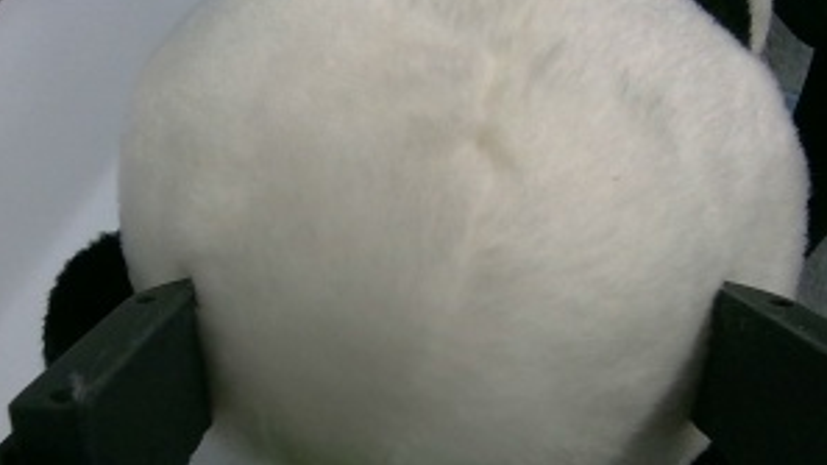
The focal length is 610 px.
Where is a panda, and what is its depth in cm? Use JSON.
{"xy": [460, 165], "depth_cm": 8.0}
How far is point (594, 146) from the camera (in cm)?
8.1
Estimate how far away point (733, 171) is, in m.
0.09
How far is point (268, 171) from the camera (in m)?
0.09
